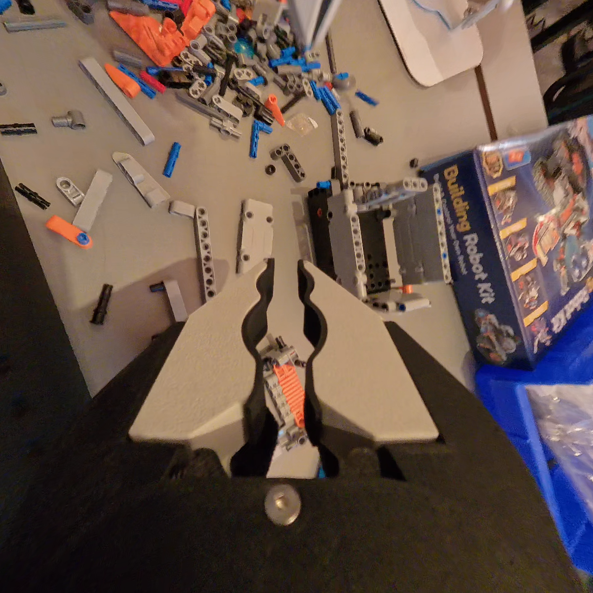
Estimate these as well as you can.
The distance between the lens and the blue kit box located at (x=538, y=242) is 0.326 m.
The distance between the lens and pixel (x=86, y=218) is 0.171 m.
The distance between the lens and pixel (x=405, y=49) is 0.328 m.
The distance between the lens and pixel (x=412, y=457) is 0.062 m.
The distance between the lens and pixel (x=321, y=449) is 0.246 m.
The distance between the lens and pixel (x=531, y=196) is 0.324 m.
